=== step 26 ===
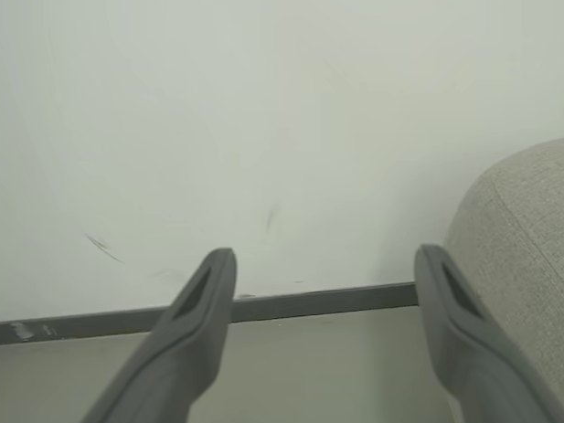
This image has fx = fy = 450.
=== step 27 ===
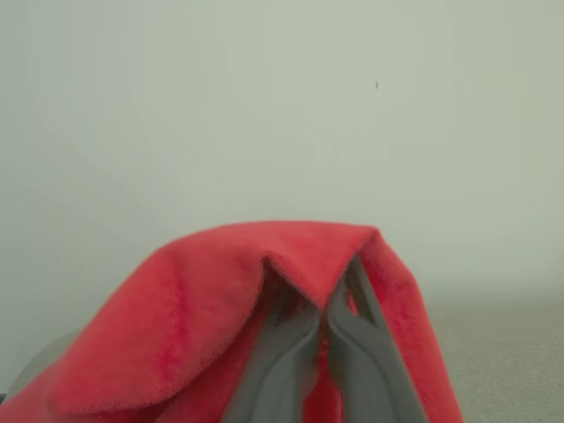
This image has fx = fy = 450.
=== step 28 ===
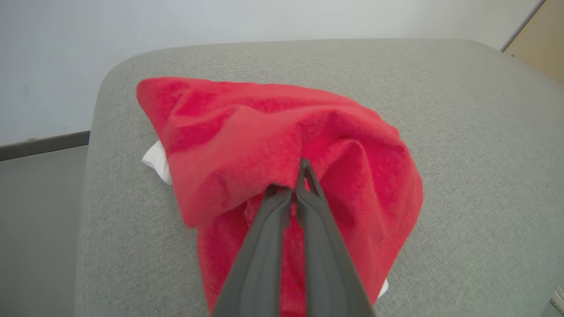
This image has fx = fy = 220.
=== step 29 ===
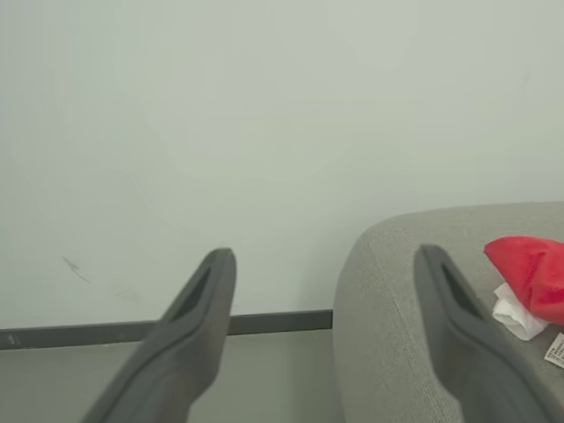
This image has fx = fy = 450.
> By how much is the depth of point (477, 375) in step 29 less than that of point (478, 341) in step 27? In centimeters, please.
49.6 cm
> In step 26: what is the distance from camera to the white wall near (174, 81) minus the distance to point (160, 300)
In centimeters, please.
-17.1 cm
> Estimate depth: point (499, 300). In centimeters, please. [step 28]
16.1 cm
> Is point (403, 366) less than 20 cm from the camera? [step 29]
nope
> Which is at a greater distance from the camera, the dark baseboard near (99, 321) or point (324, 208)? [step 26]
the dark baseboard near (99, 321)
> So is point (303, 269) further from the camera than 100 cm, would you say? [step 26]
nope
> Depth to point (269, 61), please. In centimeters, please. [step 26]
57.3 cm
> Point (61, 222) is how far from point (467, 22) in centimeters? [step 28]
140.7 cm
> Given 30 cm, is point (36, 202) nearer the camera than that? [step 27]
nope
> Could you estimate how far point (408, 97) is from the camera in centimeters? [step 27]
61.8 cm
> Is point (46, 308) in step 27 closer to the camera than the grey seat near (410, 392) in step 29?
nope
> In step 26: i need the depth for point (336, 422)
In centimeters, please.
57.2 cm
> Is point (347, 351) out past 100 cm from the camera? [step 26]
nope
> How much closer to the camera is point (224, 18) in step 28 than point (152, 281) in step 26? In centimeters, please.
25.0 cm
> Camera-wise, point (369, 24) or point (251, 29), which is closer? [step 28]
point (251, 29)
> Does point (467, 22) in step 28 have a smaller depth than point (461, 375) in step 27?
nope
